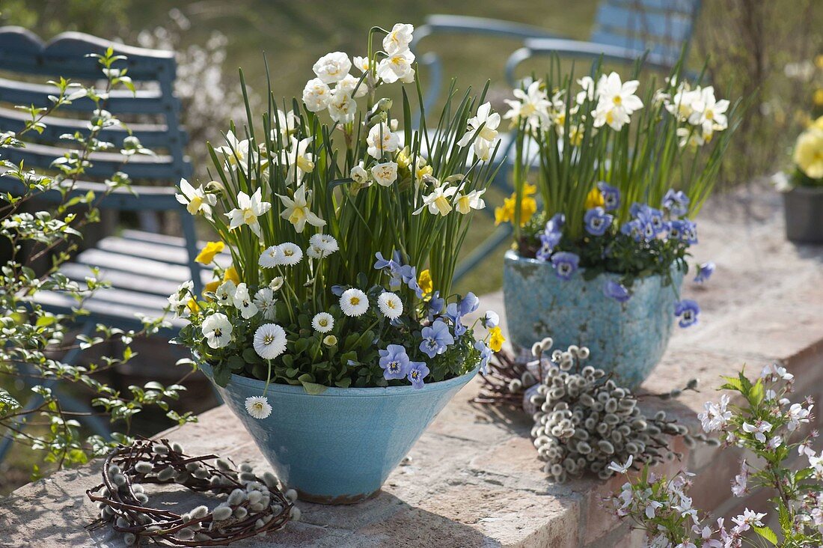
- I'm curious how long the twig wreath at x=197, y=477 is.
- 21 centimeters
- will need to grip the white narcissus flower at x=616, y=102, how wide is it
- 5 centimeters
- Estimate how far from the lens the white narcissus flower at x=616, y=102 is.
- 171 centimeters
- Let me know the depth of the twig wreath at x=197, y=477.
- 155 centimeters
